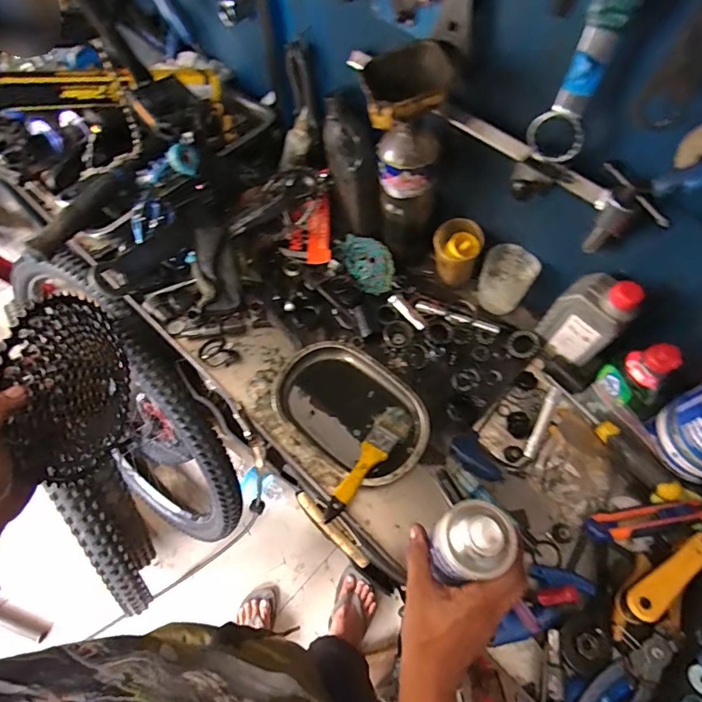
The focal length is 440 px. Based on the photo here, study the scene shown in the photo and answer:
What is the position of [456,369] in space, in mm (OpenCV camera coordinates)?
(156, 27, 654)

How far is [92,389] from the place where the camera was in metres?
0.438

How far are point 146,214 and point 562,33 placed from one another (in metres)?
0.568

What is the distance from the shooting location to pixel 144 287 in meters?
0.716

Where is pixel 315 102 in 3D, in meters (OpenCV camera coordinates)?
(-0.057, -0.397, 0.708)

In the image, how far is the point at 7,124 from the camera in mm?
879

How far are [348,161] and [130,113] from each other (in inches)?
13.20

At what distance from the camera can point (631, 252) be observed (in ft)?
1.651

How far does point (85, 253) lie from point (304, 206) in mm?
418

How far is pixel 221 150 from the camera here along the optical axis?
2.537ft

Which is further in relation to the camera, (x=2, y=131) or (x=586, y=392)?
(x=2, y=131)

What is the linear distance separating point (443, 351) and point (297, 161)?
427mm

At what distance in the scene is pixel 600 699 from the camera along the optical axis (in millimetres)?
453

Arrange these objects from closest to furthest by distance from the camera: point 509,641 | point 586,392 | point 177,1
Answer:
point 509,641 → point 586,392 → point 177,1

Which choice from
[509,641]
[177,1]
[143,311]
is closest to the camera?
[509,641]

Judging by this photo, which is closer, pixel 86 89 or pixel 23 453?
pixel 23 453

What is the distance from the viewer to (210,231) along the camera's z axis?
690 millimetres

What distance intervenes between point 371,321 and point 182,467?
3.237 ft

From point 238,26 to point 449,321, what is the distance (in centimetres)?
60.7

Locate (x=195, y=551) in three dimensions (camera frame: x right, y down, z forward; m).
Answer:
(-0.465, 0.598, 1.320)

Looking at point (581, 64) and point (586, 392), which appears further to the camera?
point (586, 392)

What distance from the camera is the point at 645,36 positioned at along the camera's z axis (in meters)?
0.359

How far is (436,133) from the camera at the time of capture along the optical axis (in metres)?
0.547
